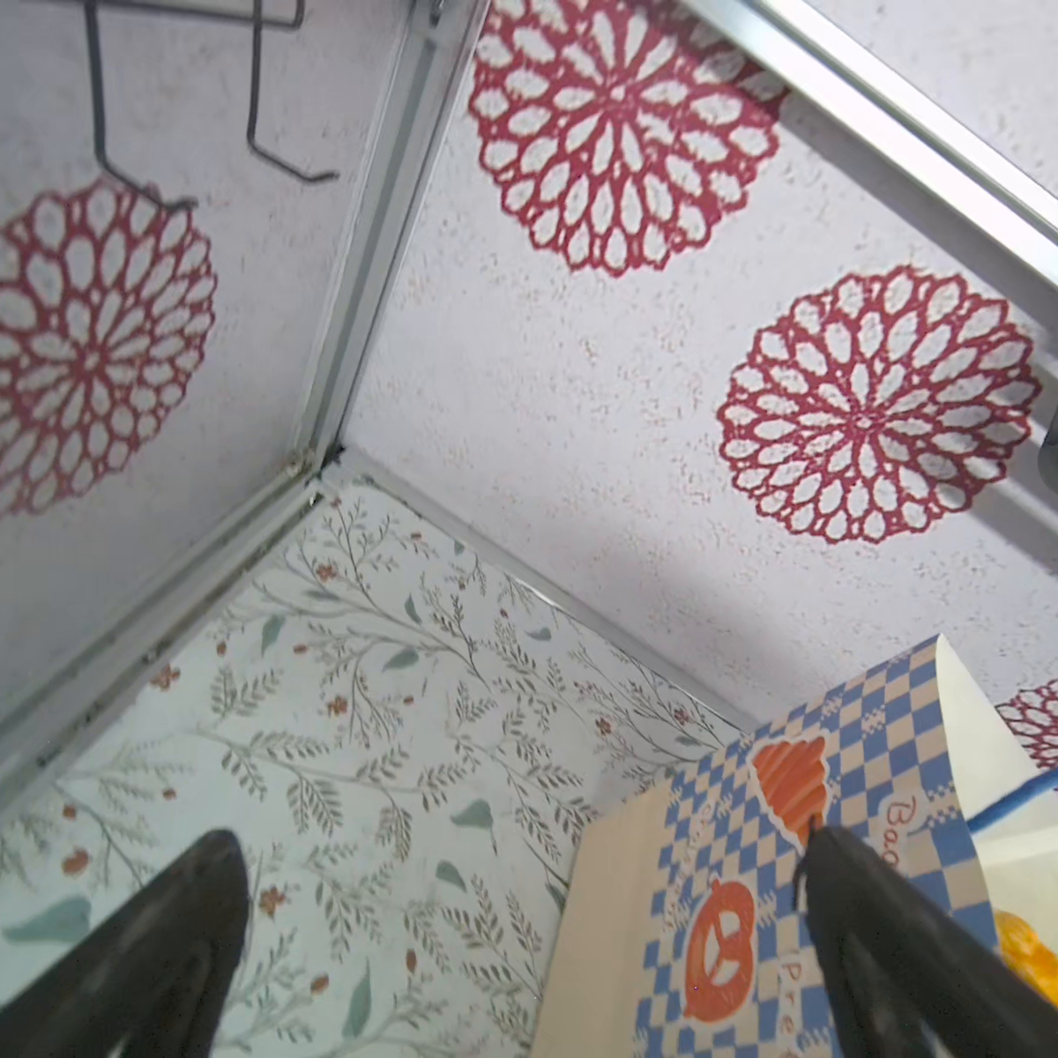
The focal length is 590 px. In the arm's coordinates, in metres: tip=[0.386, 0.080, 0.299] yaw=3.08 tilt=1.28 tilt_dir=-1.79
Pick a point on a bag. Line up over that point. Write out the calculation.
Bag: pixel (736, 897)
Where the gripper would land: (245, 1056)
Error right in the image ≈ 0.176 m
Error up in the image ≈ 0.045 m
Image right, in the arm's axes = (cos(yaw), sin(yaw)) = (cos(3.08), sin(3.08)) = (-0.998, 0.062)
Image up, in the arm's axes = (-sin(yaw), cos(yaw)) = (-0.062, -0.998)
Move = error right × image right + error up × image up = 0.176 × (-0.998, 0.062) + 0.045 × (-0.062, -0.998) = (-0.178, -0.034) m
Goal = tip + move = (0.386, 0.080) + (-0.178, -0.034) = (0.208, 0.046) m
Distance to move = √((-0.178)² + (-0.034)²) = 0.181 m
Already lined up (within 0.02 m)? 0.181 ≥ 0.02, so no
